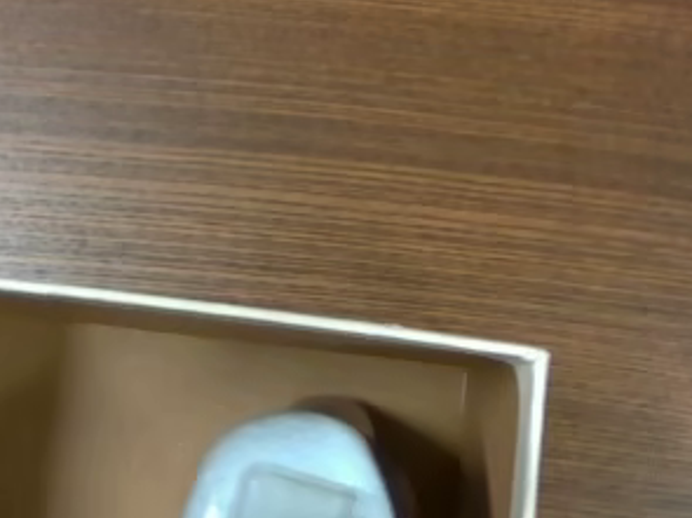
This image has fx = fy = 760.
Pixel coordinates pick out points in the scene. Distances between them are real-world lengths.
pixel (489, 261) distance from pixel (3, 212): 166 millimetres
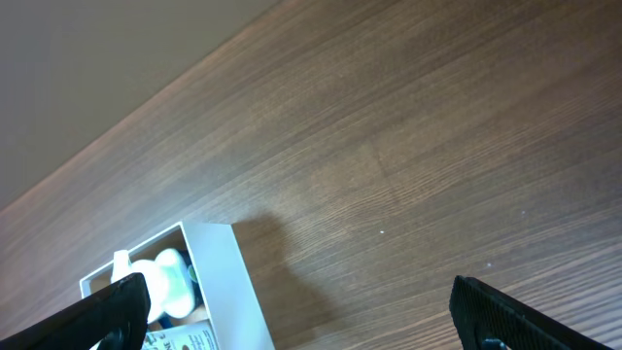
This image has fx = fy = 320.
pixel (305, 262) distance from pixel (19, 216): 649 millimetres
